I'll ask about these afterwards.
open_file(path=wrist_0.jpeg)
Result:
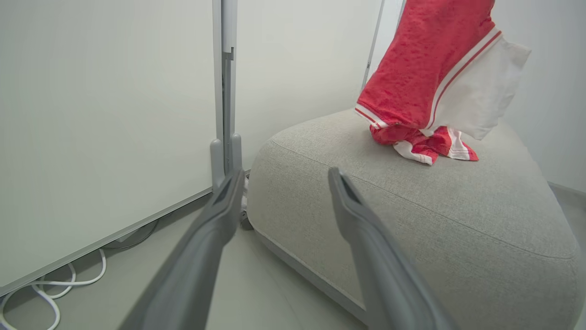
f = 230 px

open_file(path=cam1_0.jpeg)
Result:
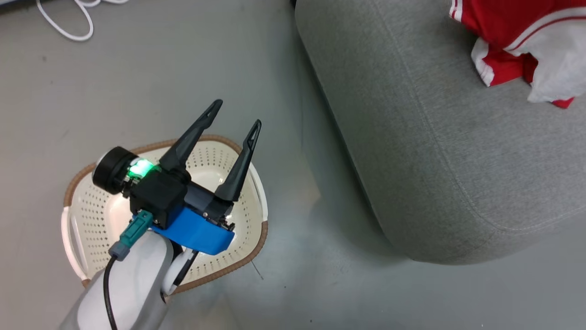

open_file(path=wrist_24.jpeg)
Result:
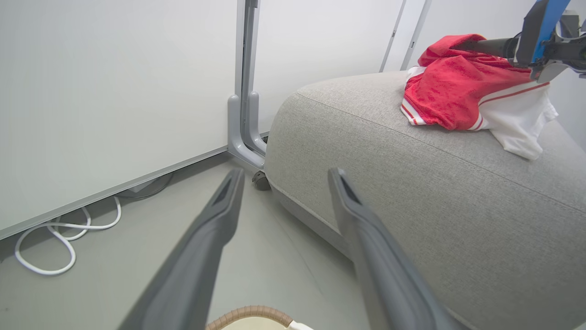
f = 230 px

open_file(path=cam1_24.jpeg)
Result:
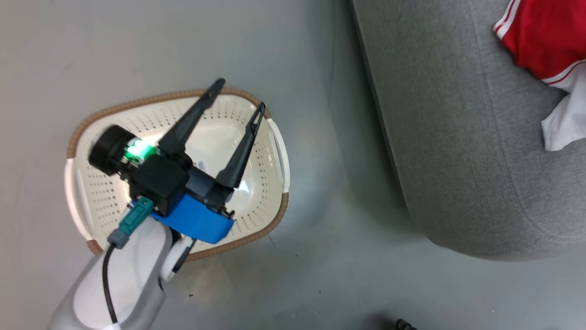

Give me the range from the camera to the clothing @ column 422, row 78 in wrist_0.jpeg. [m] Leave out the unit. 0.350
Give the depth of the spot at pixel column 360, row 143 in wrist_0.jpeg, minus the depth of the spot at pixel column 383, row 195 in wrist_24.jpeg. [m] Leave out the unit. 0.092
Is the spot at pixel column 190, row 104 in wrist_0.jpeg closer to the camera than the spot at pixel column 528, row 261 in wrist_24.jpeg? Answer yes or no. no
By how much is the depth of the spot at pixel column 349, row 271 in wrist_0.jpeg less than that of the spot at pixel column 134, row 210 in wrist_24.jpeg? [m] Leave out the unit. 0.169
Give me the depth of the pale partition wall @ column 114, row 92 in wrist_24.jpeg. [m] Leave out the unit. 0.425
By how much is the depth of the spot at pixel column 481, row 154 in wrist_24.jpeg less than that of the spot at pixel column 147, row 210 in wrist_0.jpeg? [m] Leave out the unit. 0.295
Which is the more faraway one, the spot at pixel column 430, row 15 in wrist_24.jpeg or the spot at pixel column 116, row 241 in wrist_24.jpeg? spot at pixel column 430, row 15 in wrist_24.jpeg
